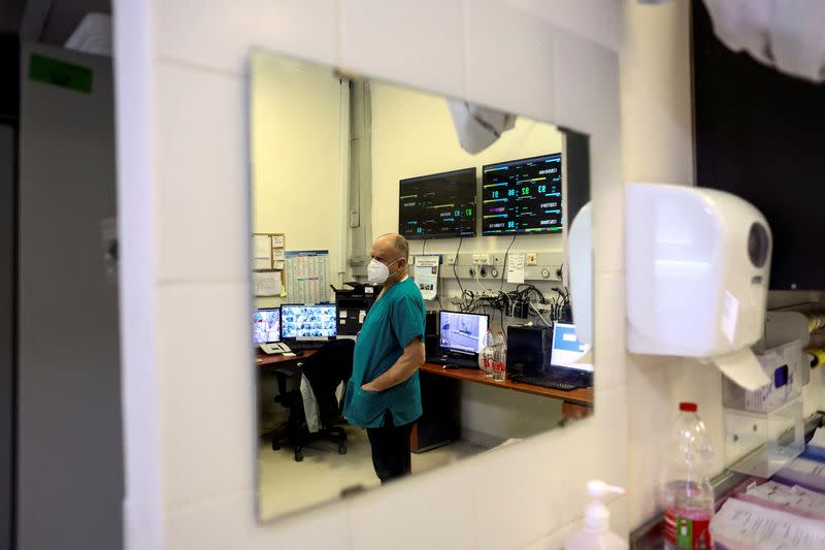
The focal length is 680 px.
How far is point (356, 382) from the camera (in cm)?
107.7
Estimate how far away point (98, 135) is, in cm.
122.2
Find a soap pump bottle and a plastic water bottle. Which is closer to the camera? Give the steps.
Soap pump bottle: pixel (597, 522), depth ≈ 96.0 cm
Plastic water bottle: pixel (688, 483), depth ≈ 117.6 cm
Compare the depths: 96.0 < 117.6
Closer to the camera: soap pump bottle
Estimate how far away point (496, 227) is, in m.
1.53
